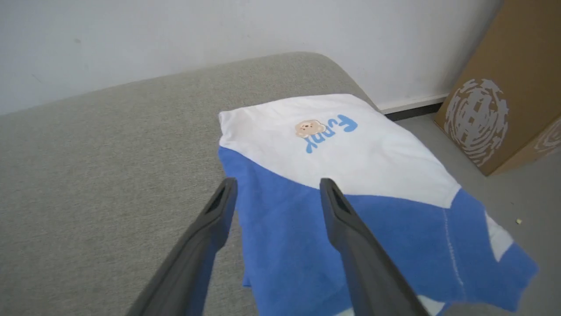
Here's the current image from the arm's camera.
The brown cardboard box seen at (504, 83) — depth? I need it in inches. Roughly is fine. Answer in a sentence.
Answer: The brown cardboard box seen at (504, 83) sits about 20 inches away.
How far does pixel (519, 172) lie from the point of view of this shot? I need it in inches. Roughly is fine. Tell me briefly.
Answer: Depth: 24 inches.
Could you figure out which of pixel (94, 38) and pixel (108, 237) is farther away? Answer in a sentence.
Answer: Pixel (94, 38) is more distant.
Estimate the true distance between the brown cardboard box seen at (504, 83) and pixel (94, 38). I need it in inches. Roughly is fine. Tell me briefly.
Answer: Estimated: 36 inches.
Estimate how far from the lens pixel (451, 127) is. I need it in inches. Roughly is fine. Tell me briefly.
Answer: Roughly 27 inches.
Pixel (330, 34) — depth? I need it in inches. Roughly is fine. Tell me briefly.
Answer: 19 inches, roughly.
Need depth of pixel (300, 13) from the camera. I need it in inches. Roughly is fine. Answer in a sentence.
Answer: Pixel (300, 13) sits about 17 inches away.
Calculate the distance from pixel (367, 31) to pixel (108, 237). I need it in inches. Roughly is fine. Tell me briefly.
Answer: Estimated: 24 inches.
